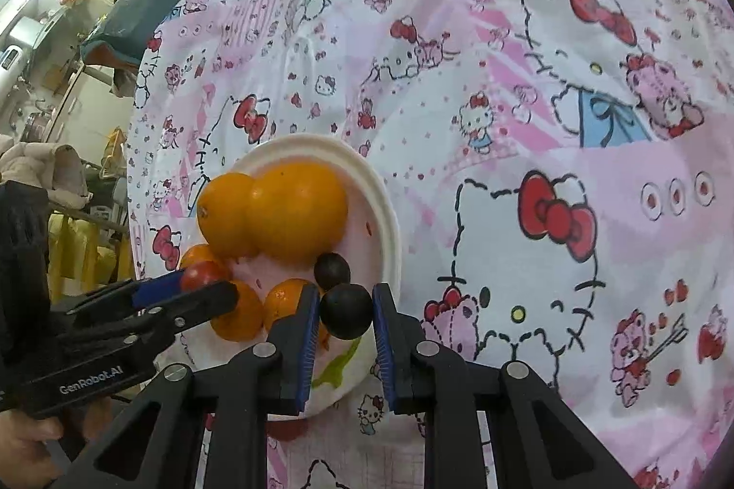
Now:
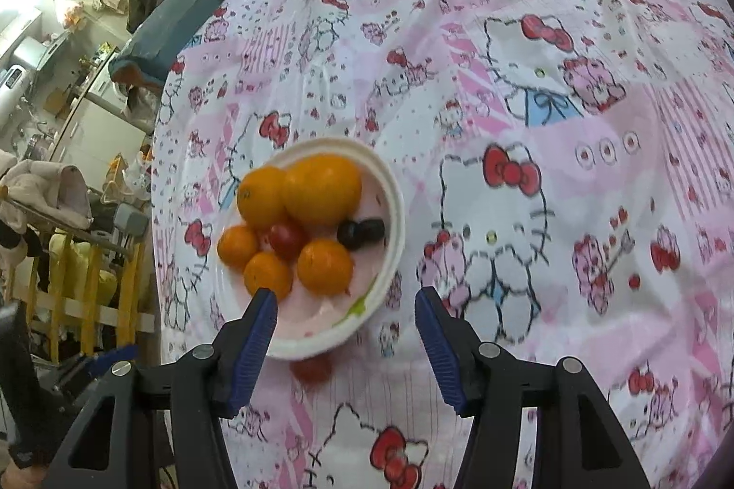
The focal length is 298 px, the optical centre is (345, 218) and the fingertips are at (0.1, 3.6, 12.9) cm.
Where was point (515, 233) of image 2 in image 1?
[551, 313]
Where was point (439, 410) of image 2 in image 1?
out of view
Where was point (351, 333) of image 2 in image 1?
[327, 406]
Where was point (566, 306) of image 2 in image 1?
[592, 396]
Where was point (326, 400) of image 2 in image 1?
[300, 452]
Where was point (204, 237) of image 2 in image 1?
[173, 247]
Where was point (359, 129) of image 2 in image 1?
[349, 125]
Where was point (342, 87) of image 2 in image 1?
[331, 66]
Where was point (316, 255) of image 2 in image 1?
[288, 297]
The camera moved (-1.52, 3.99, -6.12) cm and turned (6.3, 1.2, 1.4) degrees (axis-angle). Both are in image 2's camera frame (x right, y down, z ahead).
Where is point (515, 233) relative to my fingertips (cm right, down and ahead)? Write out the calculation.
In image 1: (551, 313)
Lens distortion: too large to triangulate
Depth ≈ 16.1 cm
Right of the camera ≈ 10.4 cm
Down from the camera ≈ 0.9 cm
From the fingertips = (right, down, depth) - fingertips = (10.4, 0.9, 16.1) - (0.1, 3.6, 12.9) = (10.3, -2.7, 3.2) cm
Between the fingers? no
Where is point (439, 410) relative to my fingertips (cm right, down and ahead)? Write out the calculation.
In image 1: out of view, so can't triangulate
Depth ≈ 15.5 cm
Right of the camera ≈ 6.0 cm
Down from the camera ≈ 12.3 cm
From the fingertips = (right, down, depth) - fingertips = (6.0, 12.3, 15.5) - (0.1, 3.6, 12.9) = (5.9, 8.7, 2.6) cm
Between the fingers? no
